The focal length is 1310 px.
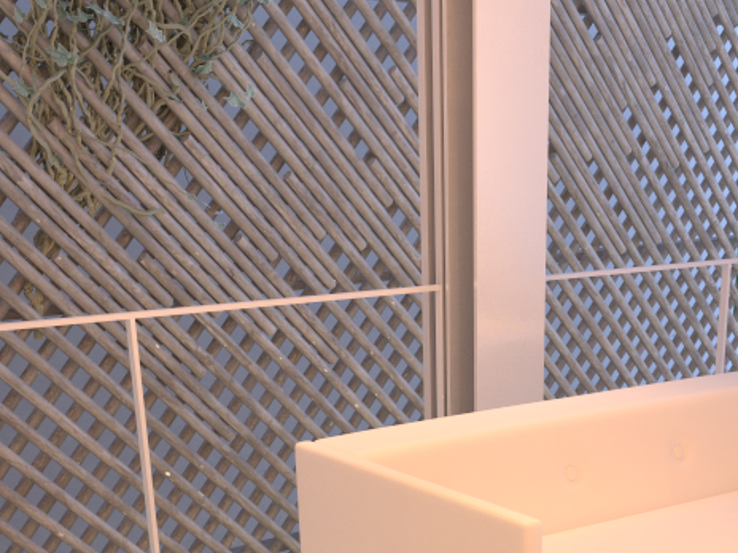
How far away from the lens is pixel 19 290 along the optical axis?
352 cm

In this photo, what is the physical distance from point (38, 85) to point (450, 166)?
1495mm

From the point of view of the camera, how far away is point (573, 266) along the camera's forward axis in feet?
15.6

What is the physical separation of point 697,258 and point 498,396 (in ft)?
10.0

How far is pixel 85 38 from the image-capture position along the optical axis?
356 cm

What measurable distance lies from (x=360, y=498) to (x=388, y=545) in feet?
0.26

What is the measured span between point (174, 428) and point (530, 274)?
3191mm

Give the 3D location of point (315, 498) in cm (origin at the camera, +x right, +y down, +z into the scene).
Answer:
(-7, 29, 176)

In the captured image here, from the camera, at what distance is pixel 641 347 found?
512 centimetres

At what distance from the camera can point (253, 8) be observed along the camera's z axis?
3937mm

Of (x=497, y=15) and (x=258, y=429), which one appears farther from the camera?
(x=258, y=429)

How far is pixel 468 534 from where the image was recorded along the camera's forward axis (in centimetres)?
148

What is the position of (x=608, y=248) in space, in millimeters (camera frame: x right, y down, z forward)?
(850, -90, 4855)

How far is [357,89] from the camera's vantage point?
412 cm

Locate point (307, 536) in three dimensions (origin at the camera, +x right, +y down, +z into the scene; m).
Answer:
(-0.09, 0.35, 1.79)

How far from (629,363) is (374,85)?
1587 millimetres

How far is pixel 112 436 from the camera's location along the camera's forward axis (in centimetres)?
515

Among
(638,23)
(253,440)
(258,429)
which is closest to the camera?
(253,440)

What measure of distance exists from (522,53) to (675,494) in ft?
2.47

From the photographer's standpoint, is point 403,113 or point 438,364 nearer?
point 438,364

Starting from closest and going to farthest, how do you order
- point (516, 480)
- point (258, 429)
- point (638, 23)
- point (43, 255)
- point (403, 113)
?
point (516, 480) → point (43, 255) → point (403, 113) → point (638, 23) → point (258, 429)

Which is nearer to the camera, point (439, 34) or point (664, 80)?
point (439, 34)

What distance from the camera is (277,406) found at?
5540 millimetres
